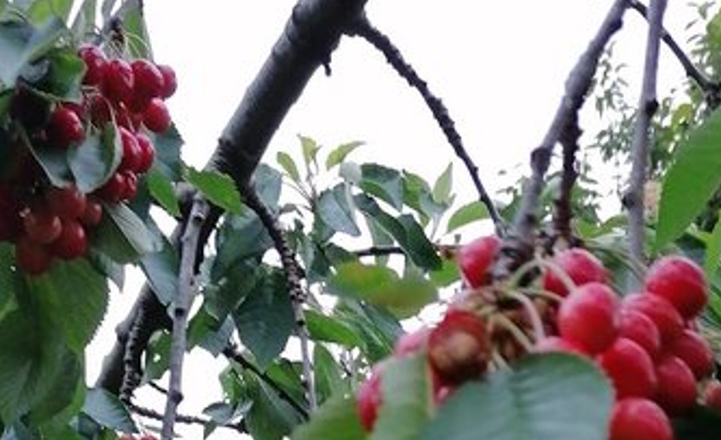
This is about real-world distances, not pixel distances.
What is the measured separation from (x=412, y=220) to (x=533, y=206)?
60.2 inches

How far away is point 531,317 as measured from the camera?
1.50ft

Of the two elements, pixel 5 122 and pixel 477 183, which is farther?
pixel 477 183

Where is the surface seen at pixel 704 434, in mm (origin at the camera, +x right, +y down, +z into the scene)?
(125, 78, 474)

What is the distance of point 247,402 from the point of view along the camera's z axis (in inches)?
82.9

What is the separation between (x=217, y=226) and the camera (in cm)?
201

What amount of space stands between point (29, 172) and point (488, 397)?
0.84 m

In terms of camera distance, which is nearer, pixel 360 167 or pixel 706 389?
pixel 706 389

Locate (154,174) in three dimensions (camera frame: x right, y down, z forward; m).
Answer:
(-0.22, -0.05, 1.42)

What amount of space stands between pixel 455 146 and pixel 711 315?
0.71m

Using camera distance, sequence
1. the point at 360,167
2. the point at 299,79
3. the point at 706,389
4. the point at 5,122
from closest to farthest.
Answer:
1. the point at 706,389
2. the point at 5,122
3. the point at 299,79
4. the point at 360,167

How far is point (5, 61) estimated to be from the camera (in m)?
1.09

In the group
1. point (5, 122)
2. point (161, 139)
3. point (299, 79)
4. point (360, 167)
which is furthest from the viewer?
point (360, 167)

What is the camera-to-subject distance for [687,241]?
4.36 ft

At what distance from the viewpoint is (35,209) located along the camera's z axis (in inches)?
46.0

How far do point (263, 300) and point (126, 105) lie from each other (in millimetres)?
575

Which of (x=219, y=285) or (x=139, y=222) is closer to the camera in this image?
(x=139, y=222)

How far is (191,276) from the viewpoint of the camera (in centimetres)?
139

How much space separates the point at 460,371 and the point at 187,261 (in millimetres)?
988

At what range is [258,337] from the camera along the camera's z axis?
176 cm

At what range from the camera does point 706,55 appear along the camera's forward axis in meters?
5.00

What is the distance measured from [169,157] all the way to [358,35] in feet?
1.33

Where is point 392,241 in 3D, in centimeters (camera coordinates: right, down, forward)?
(5, 3, 205)
